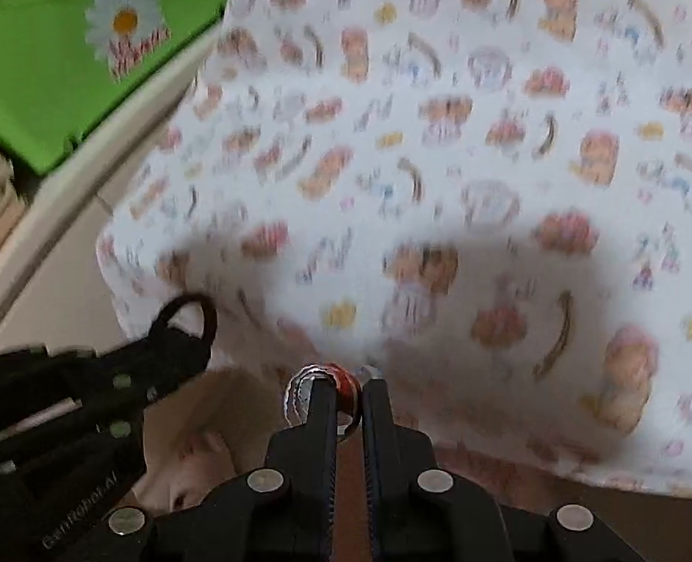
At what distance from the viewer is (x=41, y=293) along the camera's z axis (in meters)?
0.421

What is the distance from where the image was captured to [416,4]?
28.1 centimetres

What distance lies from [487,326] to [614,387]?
0.061 meters

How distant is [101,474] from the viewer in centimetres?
10.7

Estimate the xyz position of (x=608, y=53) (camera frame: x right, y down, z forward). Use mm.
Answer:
(175, -151, 235)

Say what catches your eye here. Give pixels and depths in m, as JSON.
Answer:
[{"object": "cloth", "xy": [532, 134], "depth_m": 0.242}, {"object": "green box", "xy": [70, 53], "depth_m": 0.395}]

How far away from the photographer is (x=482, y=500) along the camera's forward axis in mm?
70

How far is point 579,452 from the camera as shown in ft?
0.536

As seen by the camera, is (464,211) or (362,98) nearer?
(464,211)

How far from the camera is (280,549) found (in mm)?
65

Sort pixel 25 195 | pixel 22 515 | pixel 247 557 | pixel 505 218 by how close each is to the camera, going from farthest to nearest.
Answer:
pixel 25 195, pixel 505 218, pixel 22 515, pixel 247 557

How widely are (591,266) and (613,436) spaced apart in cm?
7.6

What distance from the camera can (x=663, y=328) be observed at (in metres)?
0.152

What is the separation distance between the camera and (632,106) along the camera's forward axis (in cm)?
22.8

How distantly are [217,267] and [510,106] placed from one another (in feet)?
0.697

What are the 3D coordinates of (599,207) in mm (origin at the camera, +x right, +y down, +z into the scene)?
(126, -36, 197)

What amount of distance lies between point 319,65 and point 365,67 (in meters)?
0.043

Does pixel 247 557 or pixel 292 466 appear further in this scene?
pixel 292 466
